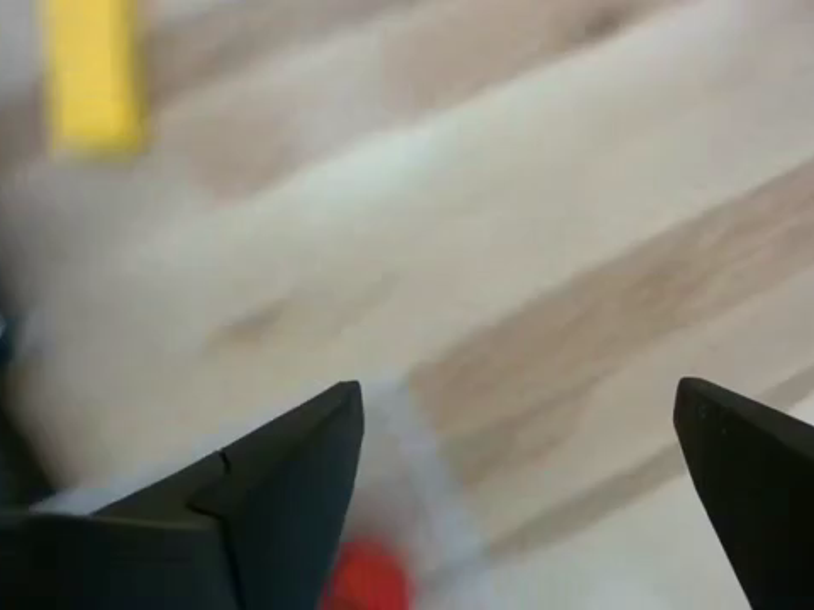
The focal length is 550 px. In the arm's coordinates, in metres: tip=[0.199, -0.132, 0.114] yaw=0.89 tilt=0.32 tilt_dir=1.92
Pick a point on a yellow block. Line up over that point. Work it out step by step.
Yellow block: at (95, 92)
Spot straight below the gripper: (441, 332)
Gap right in the picture ≈ -0.128 m
Gap up in the picture ≈ 0.093 m
Picture right, in the arm's axes = (cos(yaw), sin(yaw)) = (cos(0.89), sin(0.89)) = (0.629, 0.777)
Picture up, in the arm's axes = (-sin(yaw), cos(yaw)) = (-0.777, 0.629)
Move = gap right × picture right + gap up × picture up = -0.128 × (0.629, 0.777) + 0.093 × (-0.777, 0.629) = (-0.153, -0.041) m
Target = tip + move = (0.199, -0.132) + (-0.153, -0.041) = (0.046, -0.173) m
Distance to move = √((-0.153)² + (-0.041)²) = 0.158 m
Already lined up (within 0.02 m)? 0.158 ≥ 0.02, so no
